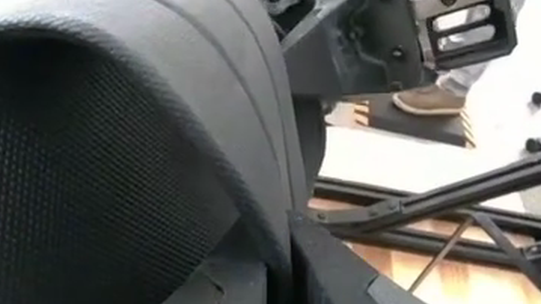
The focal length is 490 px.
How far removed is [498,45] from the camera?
0.236 m

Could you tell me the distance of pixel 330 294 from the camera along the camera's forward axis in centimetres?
6.9

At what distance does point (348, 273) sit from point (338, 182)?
496 mm

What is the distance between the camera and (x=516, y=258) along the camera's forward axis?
564mm

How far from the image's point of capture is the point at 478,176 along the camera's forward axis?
0.488m

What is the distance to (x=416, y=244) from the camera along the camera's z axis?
0.558 metres

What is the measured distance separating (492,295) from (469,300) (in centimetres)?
2.9

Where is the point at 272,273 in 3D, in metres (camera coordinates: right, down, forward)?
(0.000, 0.020, 0.081)

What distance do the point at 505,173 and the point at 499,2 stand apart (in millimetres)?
283

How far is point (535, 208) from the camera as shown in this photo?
0.603 meters

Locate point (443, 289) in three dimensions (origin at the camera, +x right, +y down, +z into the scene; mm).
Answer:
(184, 148, 534)

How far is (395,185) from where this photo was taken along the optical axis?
1.986 ft

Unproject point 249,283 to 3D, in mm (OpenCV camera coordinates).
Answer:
(-3, 19, 71)

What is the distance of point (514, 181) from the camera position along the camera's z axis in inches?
18.64

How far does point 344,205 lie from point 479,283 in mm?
169

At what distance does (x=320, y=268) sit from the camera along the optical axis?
0.252 feet
